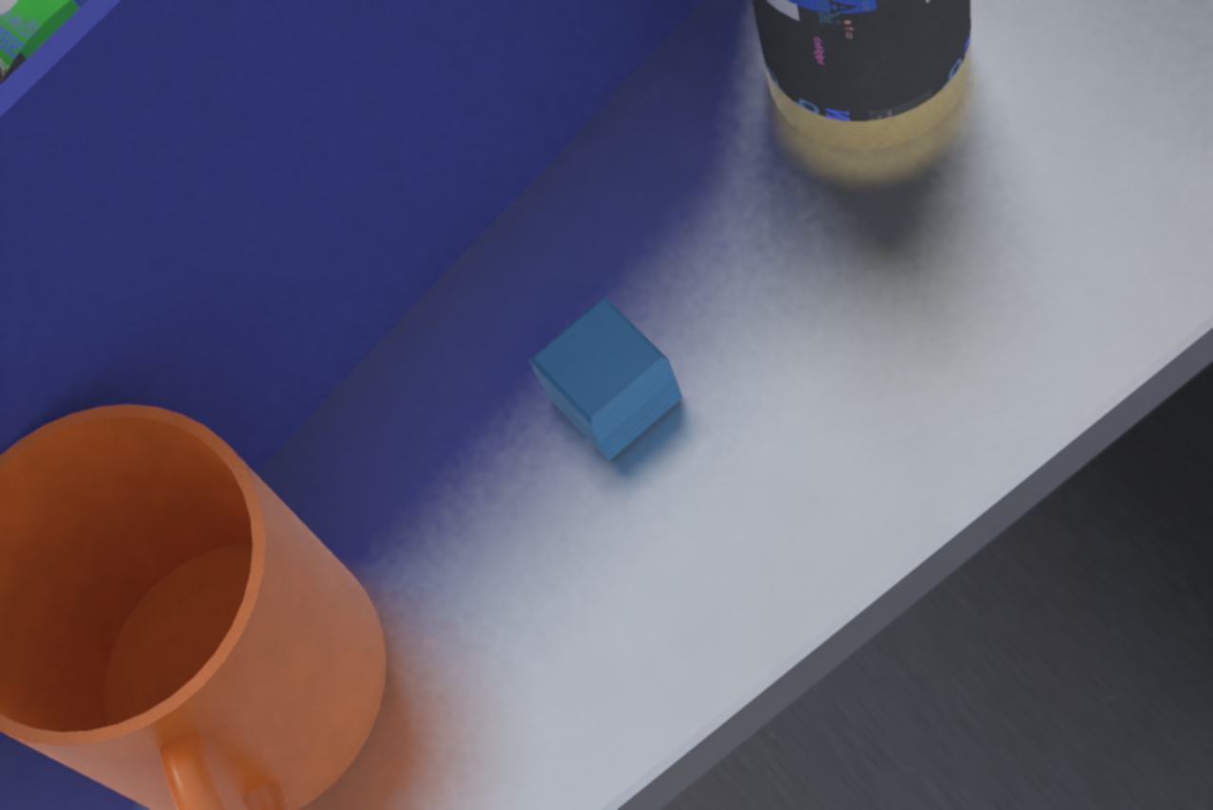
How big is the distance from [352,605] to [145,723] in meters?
0.08

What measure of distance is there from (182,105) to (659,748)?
0.20 m

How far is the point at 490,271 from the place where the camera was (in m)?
0.54

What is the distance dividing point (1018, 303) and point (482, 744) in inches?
7.32

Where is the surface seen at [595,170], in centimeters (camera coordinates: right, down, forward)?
(-0.3, -6.9, 54.8)

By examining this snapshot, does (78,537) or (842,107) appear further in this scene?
(842,107)

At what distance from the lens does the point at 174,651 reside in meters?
0.51

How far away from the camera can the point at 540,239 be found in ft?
1.78

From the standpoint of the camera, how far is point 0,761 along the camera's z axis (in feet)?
1.67

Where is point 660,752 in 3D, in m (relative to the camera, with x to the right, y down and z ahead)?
(0.014, 0.088, 0.474)

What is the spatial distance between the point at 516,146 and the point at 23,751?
0.22 meters

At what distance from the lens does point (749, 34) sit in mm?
558

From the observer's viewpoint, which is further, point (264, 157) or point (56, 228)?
point (264, 157)

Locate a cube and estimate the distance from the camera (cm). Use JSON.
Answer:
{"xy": [606, 377], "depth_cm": 48.9}

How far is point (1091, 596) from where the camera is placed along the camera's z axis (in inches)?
47.78

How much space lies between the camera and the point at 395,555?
1.673ft

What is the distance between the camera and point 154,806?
0.47 metres

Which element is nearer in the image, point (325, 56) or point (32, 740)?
point (32, 740)
